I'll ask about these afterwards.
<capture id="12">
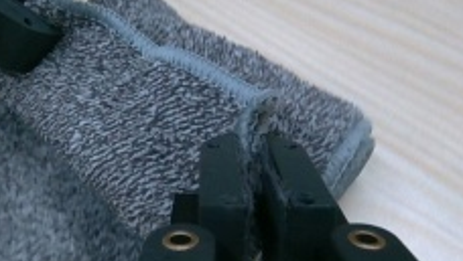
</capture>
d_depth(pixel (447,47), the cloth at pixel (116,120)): 0.11 metres
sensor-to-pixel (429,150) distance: 0.19 metres
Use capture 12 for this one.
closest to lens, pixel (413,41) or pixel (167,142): pixel (167,142)
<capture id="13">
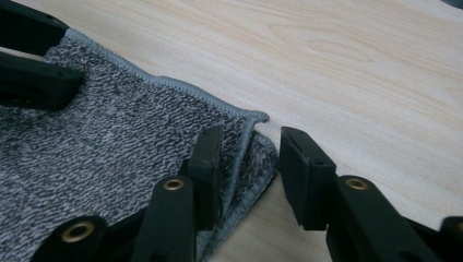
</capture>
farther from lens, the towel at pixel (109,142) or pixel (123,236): the towel at pixel (109,142)
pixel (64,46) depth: 0.12 metres
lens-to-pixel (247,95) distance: 0.13 metres
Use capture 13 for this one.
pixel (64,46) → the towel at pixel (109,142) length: 0.06 metres
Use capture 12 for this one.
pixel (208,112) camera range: 0.10 metres
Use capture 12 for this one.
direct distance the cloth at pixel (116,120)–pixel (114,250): 0.05 metres
